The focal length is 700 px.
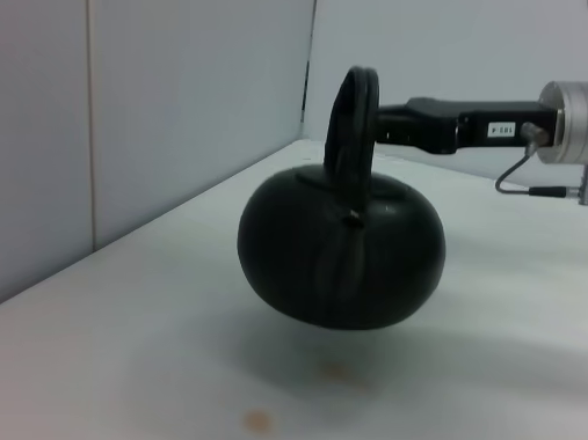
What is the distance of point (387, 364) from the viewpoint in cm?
46.9

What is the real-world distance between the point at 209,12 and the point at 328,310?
0.364 metres

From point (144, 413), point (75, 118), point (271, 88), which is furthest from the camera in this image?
point (271, 88)

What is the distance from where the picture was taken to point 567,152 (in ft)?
1.463

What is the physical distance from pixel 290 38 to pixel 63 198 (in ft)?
1.220

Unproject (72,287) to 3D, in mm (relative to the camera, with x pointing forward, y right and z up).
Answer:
(519, -163, -50)

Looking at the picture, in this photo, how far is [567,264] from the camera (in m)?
0.634

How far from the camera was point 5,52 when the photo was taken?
44.5 cm

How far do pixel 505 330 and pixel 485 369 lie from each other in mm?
58

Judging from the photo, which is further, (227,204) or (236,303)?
(227,204)

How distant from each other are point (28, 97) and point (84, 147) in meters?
0.069

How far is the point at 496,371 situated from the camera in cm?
47.3

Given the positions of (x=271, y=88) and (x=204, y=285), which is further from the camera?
(x=271, y=88)

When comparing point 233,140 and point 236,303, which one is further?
point 233,140

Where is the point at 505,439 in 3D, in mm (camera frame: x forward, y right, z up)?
(412, 122, -128)

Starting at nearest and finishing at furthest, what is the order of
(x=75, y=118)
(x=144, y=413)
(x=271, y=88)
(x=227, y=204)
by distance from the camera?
(x=144, y=413) → (x=75, y=118) → (x=227, y=204) → (x=271, y=88)

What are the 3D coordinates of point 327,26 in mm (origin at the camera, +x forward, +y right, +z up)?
(843, 40, 229)

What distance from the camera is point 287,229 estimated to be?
381mm

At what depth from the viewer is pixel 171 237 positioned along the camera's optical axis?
0.611 m

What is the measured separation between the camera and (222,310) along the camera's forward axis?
0.510m

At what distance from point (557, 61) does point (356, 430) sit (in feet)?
1.695

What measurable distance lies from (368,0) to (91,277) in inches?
18.49

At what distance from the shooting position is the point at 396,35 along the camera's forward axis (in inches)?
32.10
